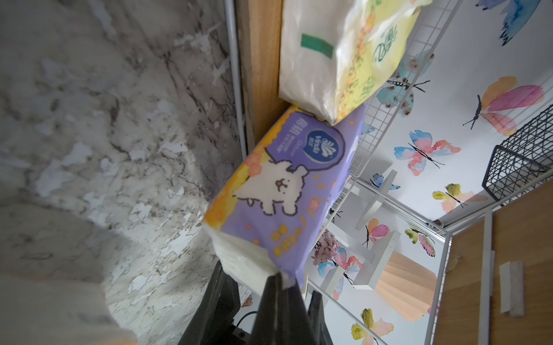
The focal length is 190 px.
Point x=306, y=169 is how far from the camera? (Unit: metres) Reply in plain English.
0.109 metres, roughly.
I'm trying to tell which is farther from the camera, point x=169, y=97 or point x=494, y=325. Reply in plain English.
The farther one is point x=494, y=325.
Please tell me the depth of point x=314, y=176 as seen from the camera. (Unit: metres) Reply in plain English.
Estimated at 0.108 metres.
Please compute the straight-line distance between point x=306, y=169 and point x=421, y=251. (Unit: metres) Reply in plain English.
Best guess: 0.752 metres.
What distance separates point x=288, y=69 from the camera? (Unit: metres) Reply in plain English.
0.116 metres or so.
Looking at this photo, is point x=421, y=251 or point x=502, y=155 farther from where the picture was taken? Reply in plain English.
Point x=421, y=251 is deeper.
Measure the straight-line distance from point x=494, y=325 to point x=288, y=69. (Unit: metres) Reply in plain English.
Close to 0.266 metres.
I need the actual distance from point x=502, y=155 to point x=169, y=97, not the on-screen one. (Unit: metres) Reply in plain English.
My estimate is 0.554 metres.
